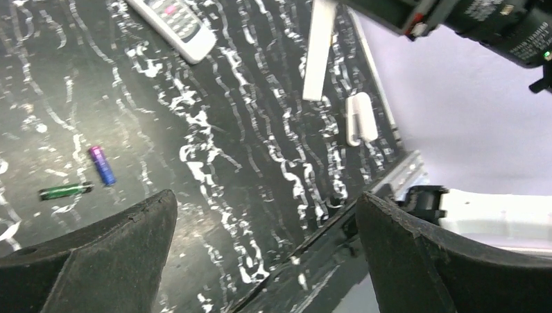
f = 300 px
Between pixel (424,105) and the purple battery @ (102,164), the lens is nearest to the purple battery @ (102,164).
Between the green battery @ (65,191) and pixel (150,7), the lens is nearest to the green battery @ (65,191).
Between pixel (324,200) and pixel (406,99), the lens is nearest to pixel (324,200).
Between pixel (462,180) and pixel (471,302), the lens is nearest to pixel (471,302).
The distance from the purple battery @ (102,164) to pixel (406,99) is 28.0 in.
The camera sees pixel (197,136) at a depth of 15.5 in.
